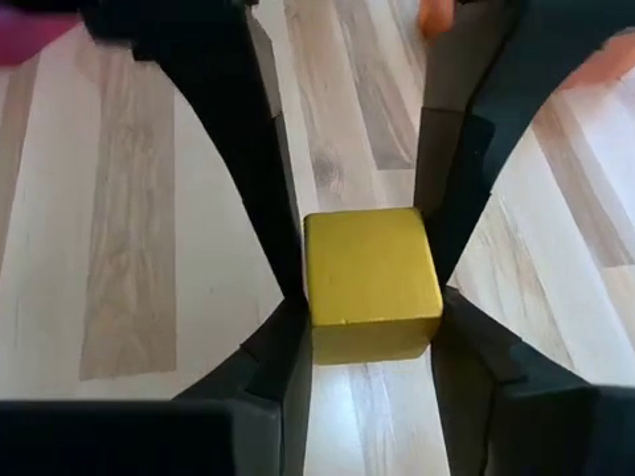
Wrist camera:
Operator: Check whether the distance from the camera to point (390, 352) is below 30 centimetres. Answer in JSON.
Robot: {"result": true}
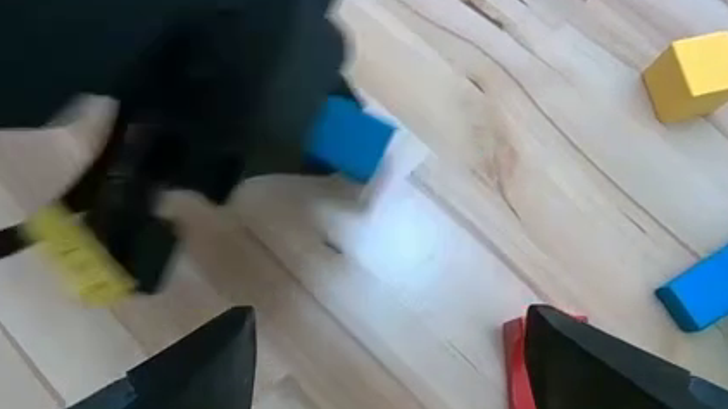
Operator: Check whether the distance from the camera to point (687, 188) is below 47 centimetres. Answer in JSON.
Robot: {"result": true}
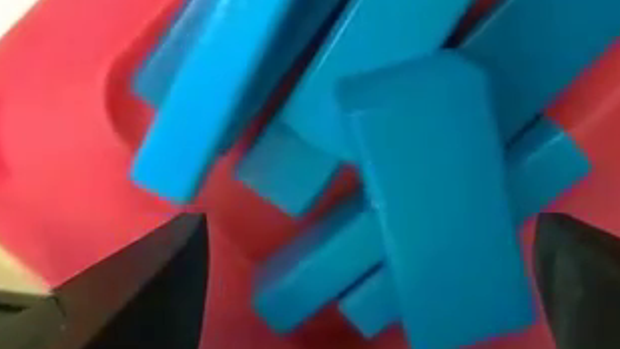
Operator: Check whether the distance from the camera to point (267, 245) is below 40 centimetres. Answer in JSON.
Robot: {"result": true}
